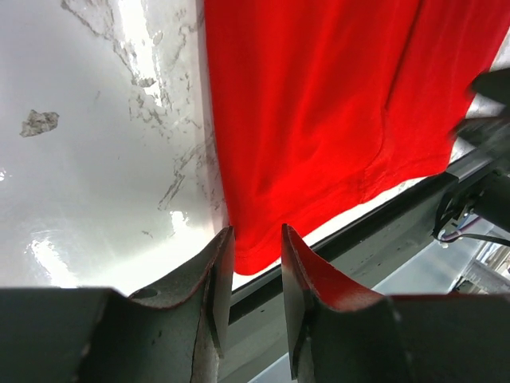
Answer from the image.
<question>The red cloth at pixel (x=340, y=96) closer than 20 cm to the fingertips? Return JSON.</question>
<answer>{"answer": true}</answer>
